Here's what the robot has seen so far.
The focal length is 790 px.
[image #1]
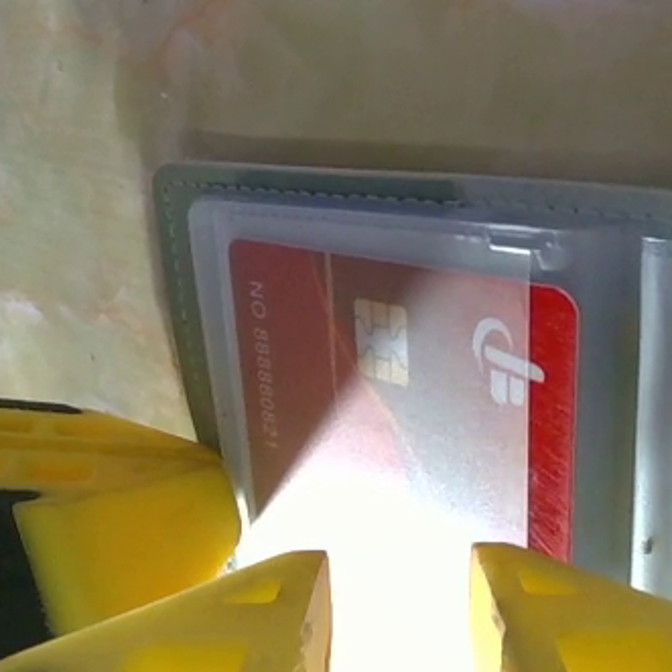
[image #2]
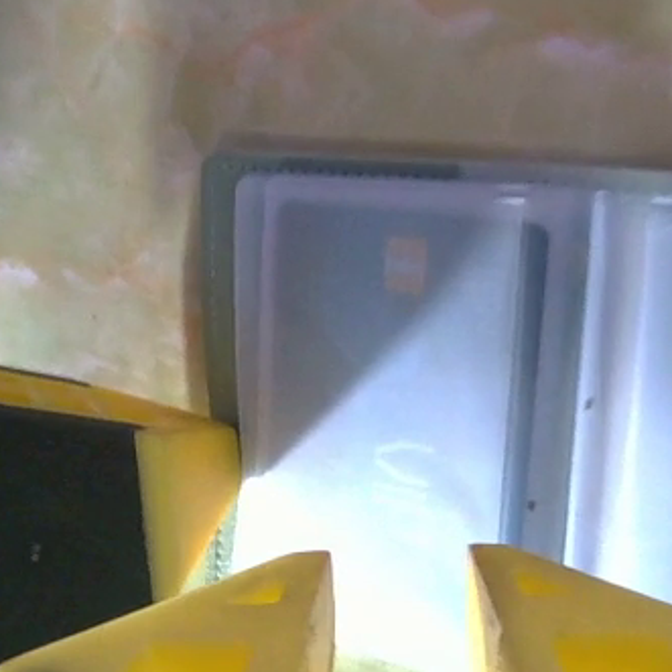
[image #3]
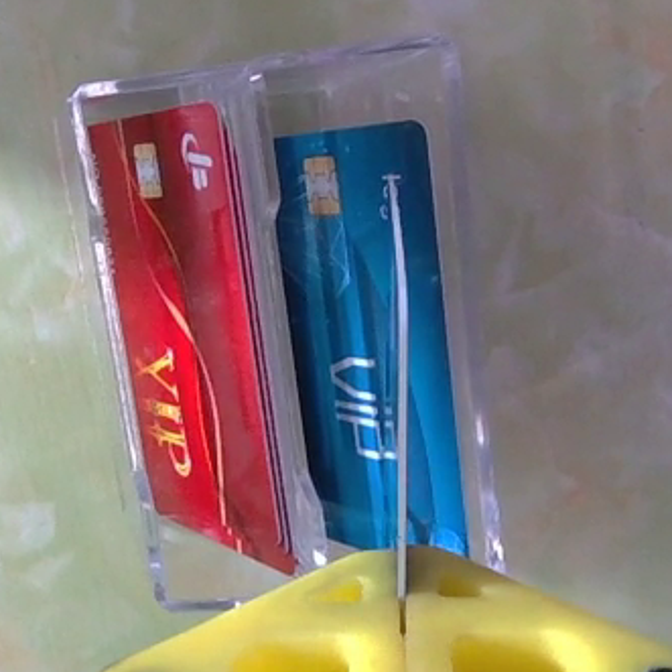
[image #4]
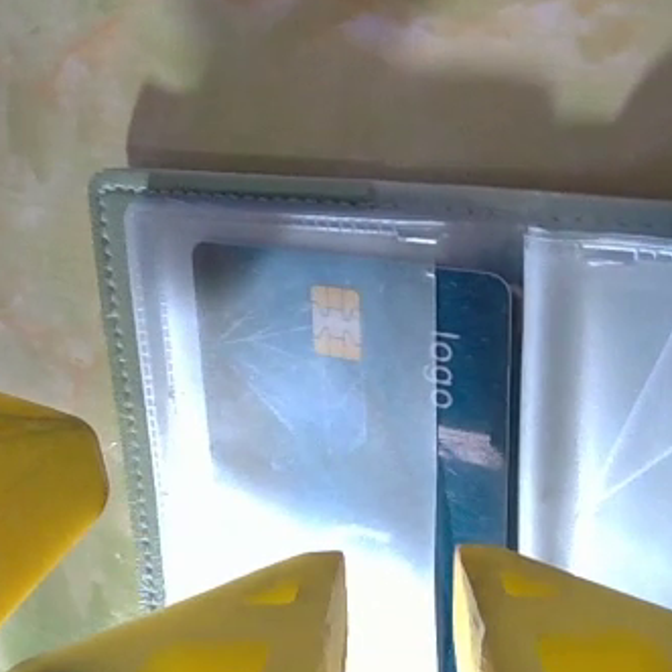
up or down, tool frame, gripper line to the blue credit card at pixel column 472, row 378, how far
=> 0.5 inches up
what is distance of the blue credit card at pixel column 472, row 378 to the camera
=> 4.3 inches
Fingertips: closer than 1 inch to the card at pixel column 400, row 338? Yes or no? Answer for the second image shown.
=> no
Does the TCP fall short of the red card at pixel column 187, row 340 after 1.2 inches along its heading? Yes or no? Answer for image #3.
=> yes
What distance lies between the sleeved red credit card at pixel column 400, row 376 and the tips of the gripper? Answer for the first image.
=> 1.1 inches
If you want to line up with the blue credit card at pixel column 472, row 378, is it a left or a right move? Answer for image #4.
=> right
